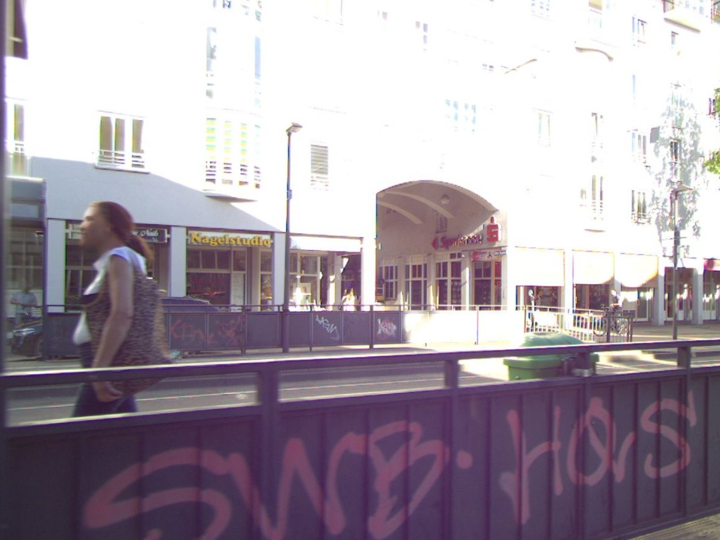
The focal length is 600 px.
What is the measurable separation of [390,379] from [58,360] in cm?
510

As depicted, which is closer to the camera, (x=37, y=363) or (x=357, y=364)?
(x=37, y=363)

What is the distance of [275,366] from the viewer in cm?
1051

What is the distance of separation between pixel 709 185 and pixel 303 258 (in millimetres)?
23273

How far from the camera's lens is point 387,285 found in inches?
1364

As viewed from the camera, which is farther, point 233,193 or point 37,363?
point 233,193

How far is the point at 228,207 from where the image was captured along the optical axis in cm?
1992

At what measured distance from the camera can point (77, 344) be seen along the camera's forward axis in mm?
2701

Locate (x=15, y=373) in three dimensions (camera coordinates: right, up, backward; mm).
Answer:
(-4880, -1417, -8933)

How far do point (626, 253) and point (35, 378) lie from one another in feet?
88.3

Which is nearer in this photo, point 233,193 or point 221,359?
point 221,359

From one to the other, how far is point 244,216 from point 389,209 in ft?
49.0

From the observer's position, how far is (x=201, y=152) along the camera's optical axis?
19.6m

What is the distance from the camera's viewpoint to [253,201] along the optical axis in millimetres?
20295

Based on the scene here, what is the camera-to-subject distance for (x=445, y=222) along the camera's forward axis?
29.1 meters

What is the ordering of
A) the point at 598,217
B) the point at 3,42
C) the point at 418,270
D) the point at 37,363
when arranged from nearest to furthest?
the point at 3,42 < the point at 37,363 < the point at 598,217 < the point at 418,270

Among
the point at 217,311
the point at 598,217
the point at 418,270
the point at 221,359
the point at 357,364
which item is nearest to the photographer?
the point at 221,359

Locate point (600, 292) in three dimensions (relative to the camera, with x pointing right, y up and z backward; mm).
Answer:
(13179, -1147, -32328)

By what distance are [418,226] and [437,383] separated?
22.2m

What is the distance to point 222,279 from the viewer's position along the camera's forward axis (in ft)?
78.2

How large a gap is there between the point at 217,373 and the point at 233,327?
2.39 m

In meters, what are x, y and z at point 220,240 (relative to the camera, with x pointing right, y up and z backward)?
(-5.15, 1.04, -22.86)

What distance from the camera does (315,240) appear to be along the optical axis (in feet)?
70.3
